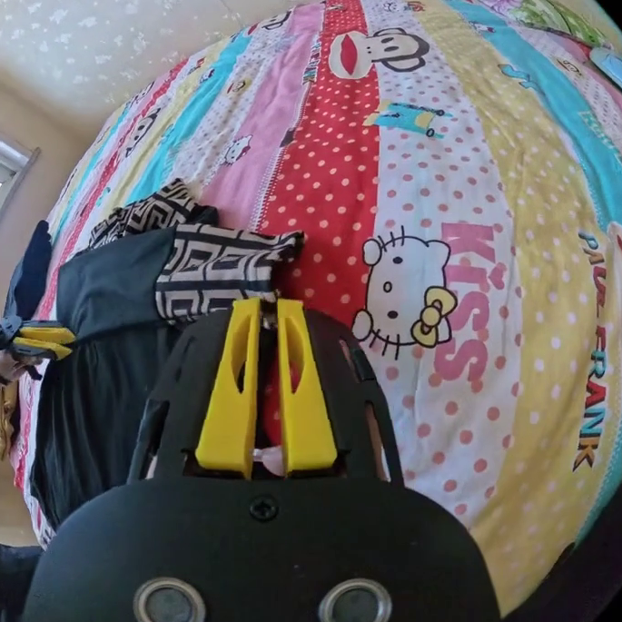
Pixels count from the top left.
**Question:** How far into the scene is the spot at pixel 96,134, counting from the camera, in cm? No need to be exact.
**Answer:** 89

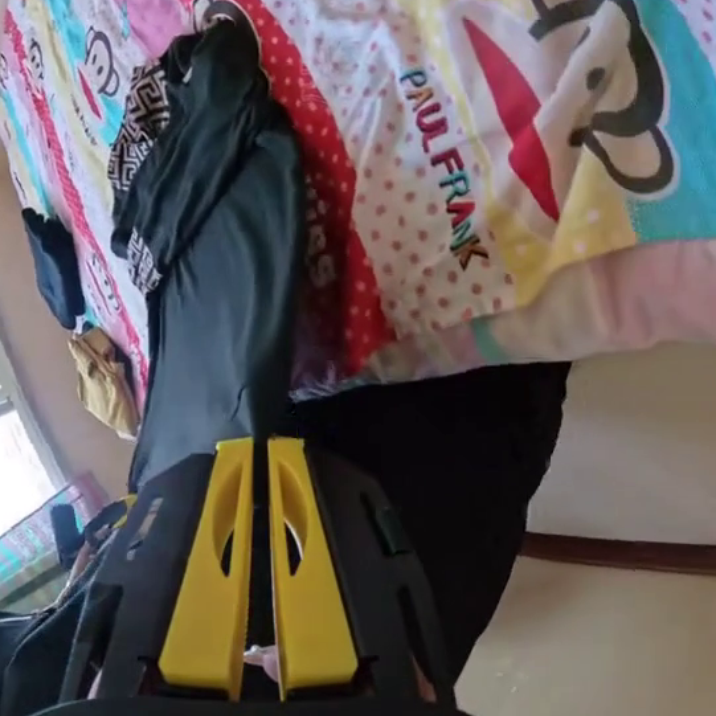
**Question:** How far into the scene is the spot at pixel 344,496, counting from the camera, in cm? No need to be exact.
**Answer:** 9

